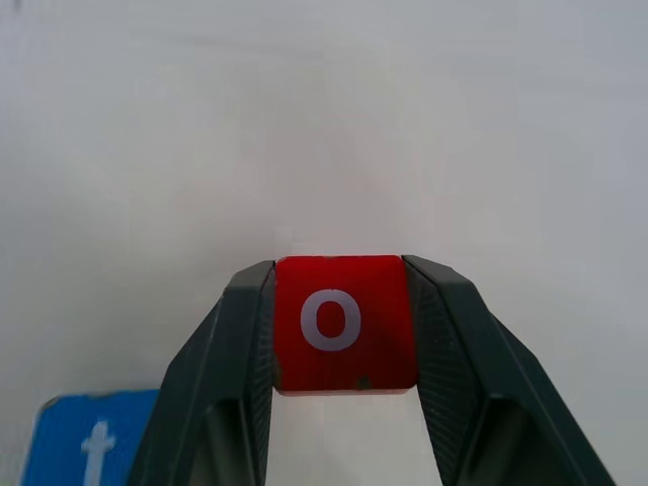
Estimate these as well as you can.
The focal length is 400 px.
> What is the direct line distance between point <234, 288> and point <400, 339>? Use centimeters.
4.0 cm
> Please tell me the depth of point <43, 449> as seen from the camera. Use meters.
0.102 m
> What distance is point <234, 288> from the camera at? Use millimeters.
79 mm
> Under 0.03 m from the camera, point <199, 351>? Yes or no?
no
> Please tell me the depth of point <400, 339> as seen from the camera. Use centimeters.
9.2 cm
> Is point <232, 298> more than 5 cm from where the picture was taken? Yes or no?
yes
